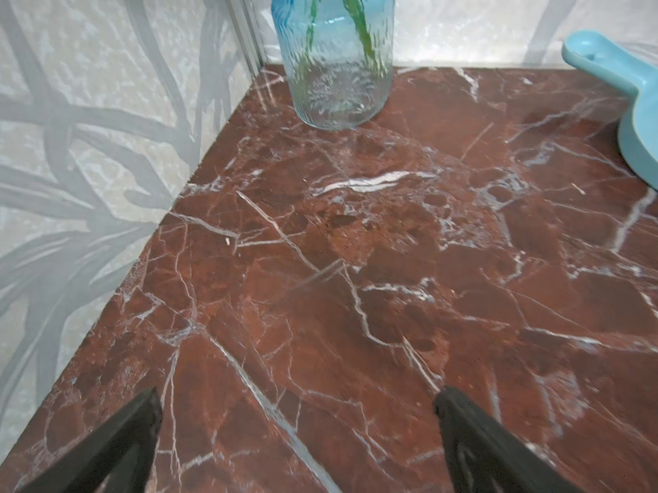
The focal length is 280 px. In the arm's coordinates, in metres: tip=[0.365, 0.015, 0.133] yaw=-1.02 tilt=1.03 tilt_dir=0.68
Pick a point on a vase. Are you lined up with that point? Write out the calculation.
Vase: pixel (337, 73)
Spot straight below the gripper: (333, 414)
Offset right in the image ≈ 0.031 m
Offset up in the image ≈ 0.295 m
Image right, in the arm's axes = (cos(yaw), sin(yaw)) = (cos(-1.02), sin(-1.02)) = (0.523, -0.852)
Image up, in the arm's axes = (-sin(yaw), cos(yaw)) = (0.852, 0.523)
Move = offset right × image right + offset up × image up = 0.031 × (0.523, -0.852) + 0.295 × (0.852, 0.523) = (0.268, 0.128) m
New position = tip + move = (0.365, 0.015) + (0.268, 0.128) = (0.633, 0.143) m
Length of the move = √(0.268² + 0.128²) = 0.297 m
Lined up (within 0.02 m)? 0.297 ≥ 0.02, so no
